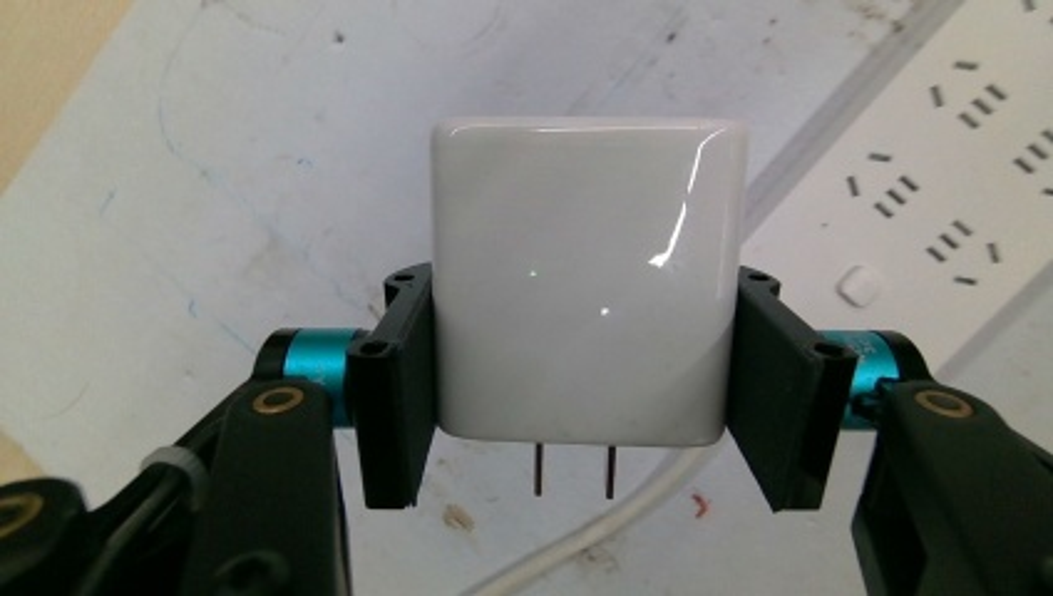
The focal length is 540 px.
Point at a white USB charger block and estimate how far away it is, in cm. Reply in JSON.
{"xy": [587, 204], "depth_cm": 8.6}
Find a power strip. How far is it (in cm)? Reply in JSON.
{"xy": [905, 242], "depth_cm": 19.9}
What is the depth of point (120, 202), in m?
0.265
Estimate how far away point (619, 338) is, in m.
0.089
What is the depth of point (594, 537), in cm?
24.6
